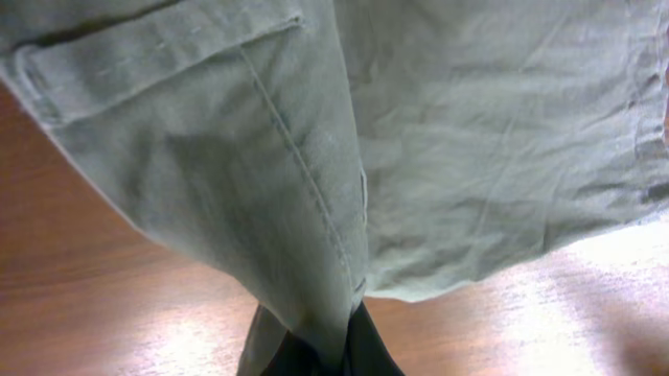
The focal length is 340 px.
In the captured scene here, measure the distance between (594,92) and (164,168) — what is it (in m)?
0.393

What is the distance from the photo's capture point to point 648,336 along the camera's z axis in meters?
0.357

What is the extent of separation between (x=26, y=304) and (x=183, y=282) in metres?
0.184

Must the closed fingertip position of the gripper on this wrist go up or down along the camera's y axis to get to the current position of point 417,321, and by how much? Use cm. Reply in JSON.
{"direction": "down", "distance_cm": 10.7}

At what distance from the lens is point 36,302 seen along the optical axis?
1.219 ft

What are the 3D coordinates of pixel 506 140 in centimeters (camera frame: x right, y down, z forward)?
(15.7, -4.5, 31.2)

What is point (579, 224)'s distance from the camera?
1.077 ft

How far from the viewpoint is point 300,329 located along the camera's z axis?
70 millimetres

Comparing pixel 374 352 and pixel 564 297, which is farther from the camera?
pixel 564 297

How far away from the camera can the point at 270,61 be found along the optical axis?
28.9cm

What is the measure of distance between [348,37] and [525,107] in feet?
0.559

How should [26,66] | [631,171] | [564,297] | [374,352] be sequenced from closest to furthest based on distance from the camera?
[374,352] < [26,66] < [631,171] < [564,297]

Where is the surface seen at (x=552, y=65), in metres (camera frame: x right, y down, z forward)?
(0.190, -0.109, 0.295)

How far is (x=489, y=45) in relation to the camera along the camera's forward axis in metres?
0.292

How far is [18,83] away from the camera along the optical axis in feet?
0.944

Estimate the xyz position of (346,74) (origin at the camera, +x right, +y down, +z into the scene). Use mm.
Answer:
(9, -101, 300)

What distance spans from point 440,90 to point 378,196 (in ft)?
0.366

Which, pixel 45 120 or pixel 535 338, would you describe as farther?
pixel 535 338

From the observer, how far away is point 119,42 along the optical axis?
0.286 metres

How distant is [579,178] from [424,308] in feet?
0.649

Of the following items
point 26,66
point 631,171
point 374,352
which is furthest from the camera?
point 631,171

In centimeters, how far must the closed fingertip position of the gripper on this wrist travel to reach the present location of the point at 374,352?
3.5

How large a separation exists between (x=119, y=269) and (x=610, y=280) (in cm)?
51.1

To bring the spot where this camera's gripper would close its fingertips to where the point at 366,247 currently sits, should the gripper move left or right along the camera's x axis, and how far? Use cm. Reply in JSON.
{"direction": "right", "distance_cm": 3.0}

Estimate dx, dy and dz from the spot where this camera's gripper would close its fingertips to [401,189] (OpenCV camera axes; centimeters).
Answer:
(6.4, -3.3, 23.0)

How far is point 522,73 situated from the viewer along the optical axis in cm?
29.7

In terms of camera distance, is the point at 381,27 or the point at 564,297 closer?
the point at 381,27
